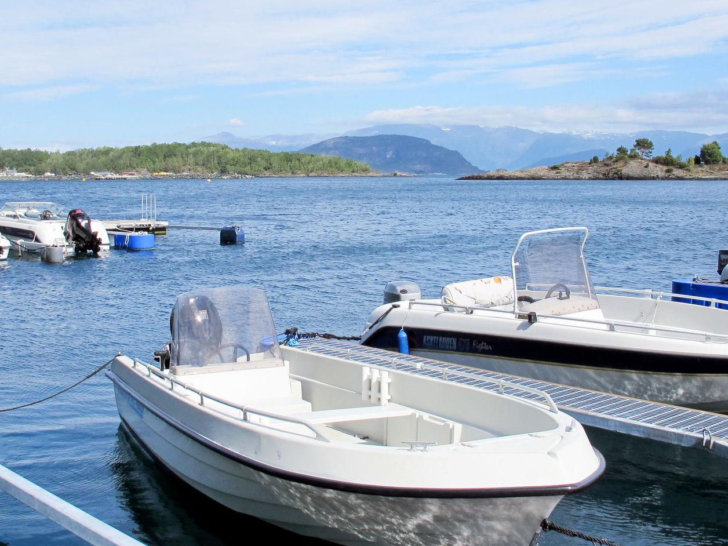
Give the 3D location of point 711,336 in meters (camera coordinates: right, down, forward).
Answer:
(4.70, 0.86, 11.25)

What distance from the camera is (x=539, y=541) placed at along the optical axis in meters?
8.67

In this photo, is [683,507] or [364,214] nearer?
[683,507]

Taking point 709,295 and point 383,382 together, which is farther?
point 709,295

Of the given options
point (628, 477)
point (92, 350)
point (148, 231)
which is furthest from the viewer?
point (148, 231)

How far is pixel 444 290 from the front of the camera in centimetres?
1474

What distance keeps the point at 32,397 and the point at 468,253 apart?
97.2ft

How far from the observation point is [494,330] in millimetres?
12782

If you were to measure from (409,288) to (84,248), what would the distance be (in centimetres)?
2620

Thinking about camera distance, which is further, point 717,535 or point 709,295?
point 709,295

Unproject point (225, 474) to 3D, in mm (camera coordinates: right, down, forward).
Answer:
(-1367, 1986, 8110)

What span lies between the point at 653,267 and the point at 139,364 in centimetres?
2772

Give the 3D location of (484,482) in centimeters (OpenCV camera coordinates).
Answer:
(90, 158, 625)

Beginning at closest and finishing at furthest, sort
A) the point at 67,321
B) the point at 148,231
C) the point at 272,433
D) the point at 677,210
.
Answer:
the point at 272,433 < the point at 67,321 < the point at 148,231 < the point at 677,210

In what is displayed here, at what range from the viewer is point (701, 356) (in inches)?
437

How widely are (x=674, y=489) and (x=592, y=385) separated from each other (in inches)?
85.1

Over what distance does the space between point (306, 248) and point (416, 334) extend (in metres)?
29.2

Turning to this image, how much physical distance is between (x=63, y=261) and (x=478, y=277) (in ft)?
59.6

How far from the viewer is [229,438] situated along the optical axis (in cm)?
773

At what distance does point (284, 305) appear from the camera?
25076 millimetres

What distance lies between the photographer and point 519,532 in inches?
254

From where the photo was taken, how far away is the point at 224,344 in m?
9.75

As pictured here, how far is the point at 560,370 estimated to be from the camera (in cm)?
1217
